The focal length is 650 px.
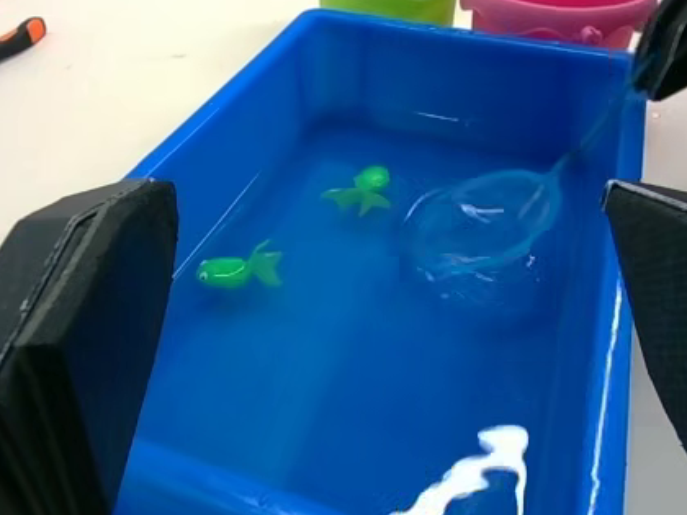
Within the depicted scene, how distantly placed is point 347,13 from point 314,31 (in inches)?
0.84

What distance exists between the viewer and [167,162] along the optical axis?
0.255 metres

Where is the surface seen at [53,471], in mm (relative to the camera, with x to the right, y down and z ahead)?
(-29, 21, 63)

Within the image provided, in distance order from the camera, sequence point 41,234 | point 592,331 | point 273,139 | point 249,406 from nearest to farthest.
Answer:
point 41,234
point 592,331
point 249,406
point 273,139

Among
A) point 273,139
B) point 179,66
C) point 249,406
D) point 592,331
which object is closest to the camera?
point 592,331

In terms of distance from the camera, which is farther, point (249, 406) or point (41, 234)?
point (249, 406)

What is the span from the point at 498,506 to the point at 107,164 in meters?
0.291

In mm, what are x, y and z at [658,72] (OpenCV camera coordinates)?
(141, -83, 280)

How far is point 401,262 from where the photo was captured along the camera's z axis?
296 mm

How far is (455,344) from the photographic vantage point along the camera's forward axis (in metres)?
0.260

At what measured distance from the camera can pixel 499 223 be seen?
31.0 centimetres

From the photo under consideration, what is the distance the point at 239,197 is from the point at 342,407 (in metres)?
0.132

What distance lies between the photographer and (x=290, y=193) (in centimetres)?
34.1

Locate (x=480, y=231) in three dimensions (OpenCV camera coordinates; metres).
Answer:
(0.065, -0.013, 0.307)

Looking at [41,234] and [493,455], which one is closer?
[41,234]

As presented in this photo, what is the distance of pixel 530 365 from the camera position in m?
0.249

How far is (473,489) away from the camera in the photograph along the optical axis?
214 millimetres

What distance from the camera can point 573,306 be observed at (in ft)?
0.859

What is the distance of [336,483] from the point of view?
8.61 inches

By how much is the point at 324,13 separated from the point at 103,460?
12.70 inches

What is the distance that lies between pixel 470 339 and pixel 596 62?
0.475 ft

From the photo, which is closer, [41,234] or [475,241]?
[41,234]

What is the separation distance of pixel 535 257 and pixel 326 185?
11.7 cm
